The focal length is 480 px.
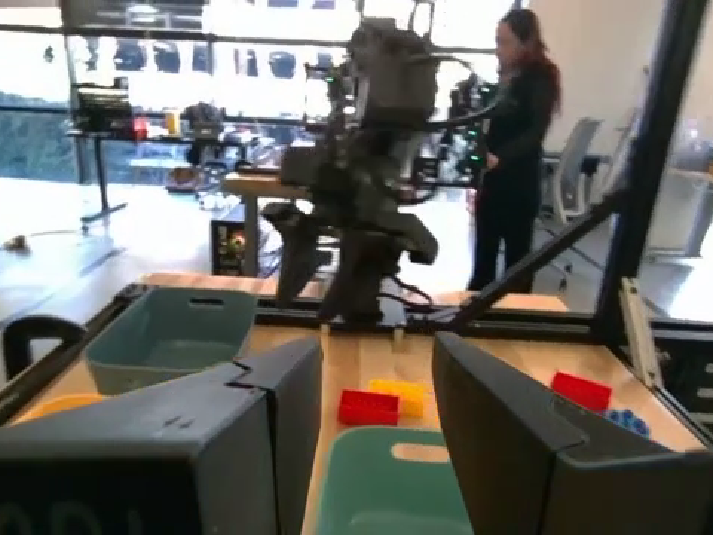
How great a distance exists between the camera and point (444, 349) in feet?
0.32

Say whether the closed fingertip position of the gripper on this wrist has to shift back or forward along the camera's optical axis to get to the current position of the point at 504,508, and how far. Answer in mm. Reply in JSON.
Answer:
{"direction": "back", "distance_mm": 38}

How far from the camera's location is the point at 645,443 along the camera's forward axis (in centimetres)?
6.1

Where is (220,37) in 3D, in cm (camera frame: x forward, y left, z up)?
(364.0, 104.6, 176.1)

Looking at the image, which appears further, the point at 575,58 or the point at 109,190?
the point at 109,190

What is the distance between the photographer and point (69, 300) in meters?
2.42

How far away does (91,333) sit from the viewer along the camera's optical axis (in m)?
0.60

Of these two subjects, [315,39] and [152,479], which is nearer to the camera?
[152,479]

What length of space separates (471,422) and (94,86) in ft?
13.54

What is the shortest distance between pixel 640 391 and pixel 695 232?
3.85 metres

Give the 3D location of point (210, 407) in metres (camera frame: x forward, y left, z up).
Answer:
(0.058, 0.018, -0.017)

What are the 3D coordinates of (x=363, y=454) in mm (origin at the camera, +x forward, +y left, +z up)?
(376, -5, -146)

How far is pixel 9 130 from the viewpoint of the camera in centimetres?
373.8

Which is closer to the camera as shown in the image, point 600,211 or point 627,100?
point 600,211

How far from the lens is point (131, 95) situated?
3.62m

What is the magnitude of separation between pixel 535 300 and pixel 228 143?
321.9 centimetres

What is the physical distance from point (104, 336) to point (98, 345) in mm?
14

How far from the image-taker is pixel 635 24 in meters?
3.62

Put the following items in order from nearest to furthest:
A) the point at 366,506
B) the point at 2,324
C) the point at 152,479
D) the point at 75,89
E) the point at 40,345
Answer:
the point at 152,479 → the point at 366,506 → the point at 40,345 → the point at 2,324 → the point at 75,89

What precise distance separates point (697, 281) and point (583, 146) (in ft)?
4.22

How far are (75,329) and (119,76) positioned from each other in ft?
11.97

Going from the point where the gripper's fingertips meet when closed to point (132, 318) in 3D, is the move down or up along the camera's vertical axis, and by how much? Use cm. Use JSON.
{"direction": "down", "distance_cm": 4.0}

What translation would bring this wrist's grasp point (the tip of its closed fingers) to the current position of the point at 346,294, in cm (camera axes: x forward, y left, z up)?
(29.1, 1.3, -0.3)

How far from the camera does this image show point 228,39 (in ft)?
11.97

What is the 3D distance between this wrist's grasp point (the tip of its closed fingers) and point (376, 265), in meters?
0.30

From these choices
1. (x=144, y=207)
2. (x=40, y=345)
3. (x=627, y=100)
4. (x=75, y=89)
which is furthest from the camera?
(x=144, y=207)

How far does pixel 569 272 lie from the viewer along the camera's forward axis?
11.313 feet
